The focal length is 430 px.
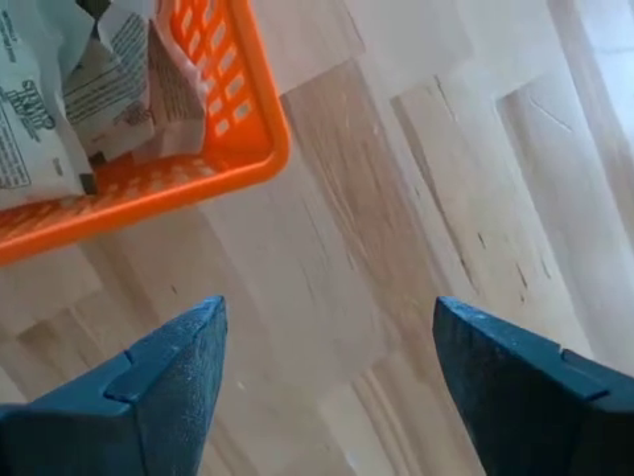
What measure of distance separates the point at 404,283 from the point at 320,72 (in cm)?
9.5

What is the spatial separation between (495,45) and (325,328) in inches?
5.69

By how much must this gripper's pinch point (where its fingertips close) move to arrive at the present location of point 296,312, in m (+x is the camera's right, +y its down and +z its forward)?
(-0.013, 0.011, 0.066)

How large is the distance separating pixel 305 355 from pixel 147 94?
0.379ft

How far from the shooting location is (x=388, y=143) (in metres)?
0.182

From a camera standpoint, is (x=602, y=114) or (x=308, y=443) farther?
(x=602, y=114)

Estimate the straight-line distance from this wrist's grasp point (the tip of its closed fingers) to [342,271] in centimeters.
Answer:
7.1

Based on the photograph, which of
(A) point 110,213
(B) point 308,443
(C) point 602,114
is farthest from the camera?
(C) point 602,114

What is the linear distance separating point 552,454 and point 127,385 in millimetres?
65

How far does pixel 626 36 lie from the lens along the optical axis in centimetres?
21.5

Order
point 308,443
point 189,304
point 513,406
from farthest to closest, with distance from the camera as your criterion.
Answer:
point 308,443, point 189,304, point 513,406

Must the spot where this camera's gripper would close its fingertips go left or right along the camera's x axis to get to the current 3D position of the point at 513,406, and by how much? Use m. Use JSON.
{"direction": "right", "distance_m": 0.030}

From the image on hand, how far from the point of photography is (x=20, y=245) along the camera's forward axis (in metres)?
0.093

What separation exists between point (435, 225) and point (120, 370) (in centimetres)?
15.3

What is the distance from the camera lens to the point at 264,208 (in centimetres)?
16.8

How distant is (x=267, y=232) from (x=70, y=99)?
8.1 centimetres

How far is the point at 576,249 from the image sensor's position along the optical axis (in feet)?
0.716

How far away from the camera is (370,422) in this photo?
0.191m

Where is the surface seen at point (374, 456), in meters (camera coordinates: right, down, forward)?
(0.026, 0.098, 0.194)

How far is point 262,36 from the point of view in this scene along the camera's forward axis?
6.35 inches

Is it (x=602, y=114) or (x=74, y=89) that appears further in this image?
(x=602, y=114)

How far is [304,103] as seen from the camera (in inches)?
6.65

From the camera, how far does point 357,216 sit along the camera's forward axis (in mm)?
180

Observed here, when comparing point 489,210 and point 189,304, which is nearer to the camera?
point 189,304

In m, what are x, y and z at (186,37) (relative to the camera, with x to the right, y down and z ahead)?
(-0.041, -0.064, 0.134)

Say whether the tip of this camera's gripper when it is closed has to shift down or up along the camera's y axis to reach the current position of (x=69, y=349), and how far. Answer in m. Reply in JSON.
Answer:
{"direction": "down", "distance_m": 0.021}

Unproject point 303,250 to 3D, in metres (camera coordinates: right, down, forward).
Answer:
(-0.006, 0.005, 0.174)
